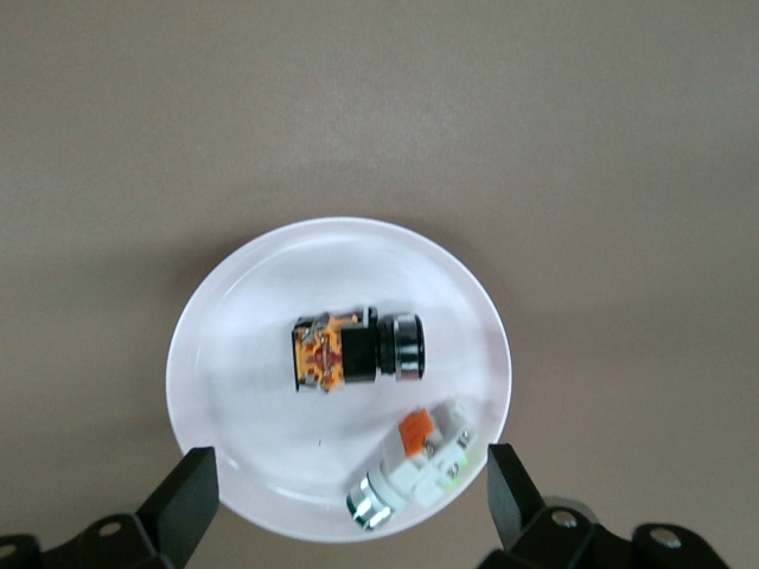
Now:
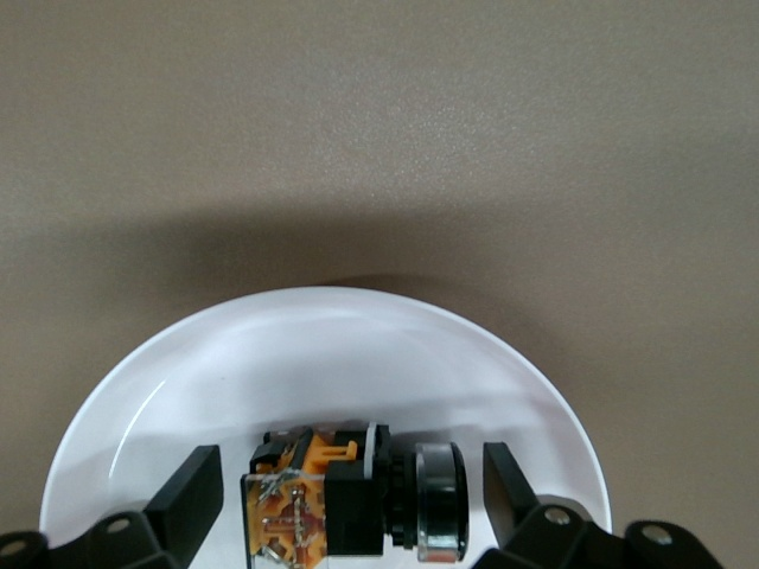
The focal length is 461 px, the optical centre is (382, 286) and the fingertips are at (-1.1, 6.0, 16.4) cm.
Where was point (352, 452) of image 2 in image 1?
[354, 320]
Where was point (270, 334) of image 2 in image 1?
[302, 252]
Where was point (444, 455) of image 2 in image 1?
[410, 320]
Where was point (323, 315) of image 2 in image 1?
[334, 239]
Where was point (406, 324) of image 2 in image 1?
[386, 243]
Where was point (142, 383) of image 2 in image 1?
[224, 286]
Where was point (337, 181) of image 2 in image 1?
[339, 158]
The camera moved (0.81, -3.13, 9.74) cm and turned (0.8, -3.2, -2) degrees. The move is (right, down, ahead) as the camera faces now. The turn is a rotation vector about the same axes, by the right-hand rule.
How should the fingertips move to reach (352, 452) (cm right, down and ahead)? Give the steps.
In image 1: (354, 320)
Lens distortion: small
With the camera's turn undone = (354, 320) rotated by (-0.8, 3.2, 2) degrees = (378, 326)
Shift in y = 326 - 452 = -126 px
Pixels from centre = 326 - 286 = 40 px
Depth = (focal length * move down - pixels from centre * move ahead) / shift = (461 * (-3.13) - 40 * 9.74) / (-126) = (-1442.93 - 389.6) / (-126) = -1832.53 / (-126) = 14.5 cm
Right of the camera = (x - centre x) * depth / focal length = (352 - 382) * 14.5 / 461 = -0.9 cm
Down from the camera = (y - centre y) * depth / focal length = (452 - 286) * 14.5 / 461 = 5.2 cm
Offset = (right, down, depth) - fingertips = (-0.9, 5.2, 14.5) - (-1.1, 6.0, 16.4) = (0.2, -0.8, -1.9) cm
If I closed now, would that point be between the fingertips? yes
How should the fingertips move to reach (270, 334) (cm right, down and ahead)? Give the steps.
In image 1: (302, 252)
Lens distortion: small
With the camera's turn undone = (302, 252) rotated by (-0.8, 3.2, 2) degrees = (329, 256)
Shift in y = 256 - 334 = -78 px
Pixels from centre = 256 - 286 = -30 px
Depth = (focal length * move down - pixels from centre * move ahead) / shift = (461 * (-3.13) - (-30) * 9.74) / (-78) = (-1442.93 - (-292.2)) / (-78) = -1150.73 / (-78) = 14.8 cm
Right of the camera = (x - centre x) * depth / focal length = (270 - 382) * 14.8 / 461 = -3.6 cm
Down from the camera = (y - centre y) * depth / focal length = (334 - 286) * 14.8 / 461 = 1.5 cm
Offset = (right, down, depth) - fingertips = (-3.6, 1.5, 14.8) - (-1.1, 6.0, 16.4) = (-2.5, -4.5, -1.6) cm
If I closed now, would that point be between the fingertips? no
